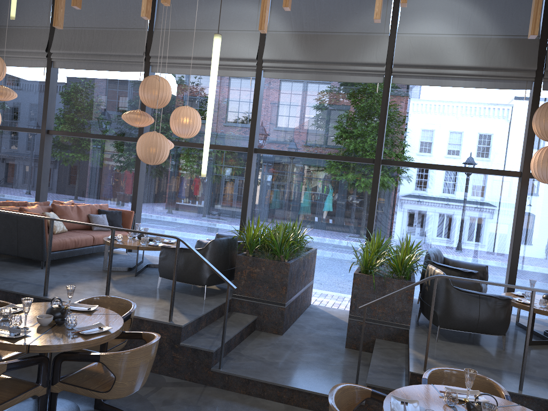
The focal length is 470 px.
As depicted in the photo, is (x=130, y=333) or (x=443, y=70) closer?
(x=130, y=333)

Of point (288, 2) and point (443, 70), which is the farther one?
point (443, 70)

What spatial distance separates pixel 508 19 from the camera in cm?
678

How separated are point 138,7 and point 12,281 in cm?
524

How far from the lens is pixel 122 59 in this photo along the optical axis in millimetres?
8420

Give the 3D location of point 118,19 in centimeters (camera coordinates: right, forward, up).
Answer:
(-278, 848, 332)

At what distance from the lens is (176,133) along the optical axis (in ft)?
23.1

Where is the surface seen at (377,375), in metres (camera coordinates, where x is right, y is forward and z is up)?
(0.96, 4.38, -1.57)

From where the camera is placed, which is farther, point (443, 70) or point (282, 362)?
point (443, 70)

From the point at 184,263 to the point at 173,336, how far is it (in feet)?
4.04

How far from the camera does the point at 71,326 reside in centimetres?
359

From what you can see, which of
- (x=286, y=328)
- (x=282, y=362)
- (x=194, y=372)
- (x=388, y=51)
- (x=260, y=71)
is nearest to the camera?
(x=194, y=372)

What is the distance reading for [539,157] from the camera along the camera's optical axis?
5.76m

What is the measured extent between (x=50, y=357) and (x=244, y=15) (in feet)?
20.1

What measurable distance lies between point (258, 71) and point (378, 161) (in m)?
2.44

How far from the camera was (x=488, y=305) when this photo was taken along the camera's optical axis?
16.2 ft

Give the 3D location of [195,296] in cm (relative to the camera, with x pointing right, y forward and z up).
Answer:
(-96, 582, -112)

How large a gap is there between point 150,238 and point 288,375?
3.38m

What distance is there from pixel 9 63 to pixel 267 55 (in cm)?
523

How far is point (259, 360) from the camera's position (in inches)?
194

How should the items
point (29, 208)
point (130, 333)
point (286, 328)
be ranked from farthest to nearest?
point (29, 208)
point (286, 328)
point (130, 333)

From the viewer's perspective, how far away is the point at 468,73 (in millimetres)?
6884

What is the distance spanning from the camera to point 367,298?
18.2 ft
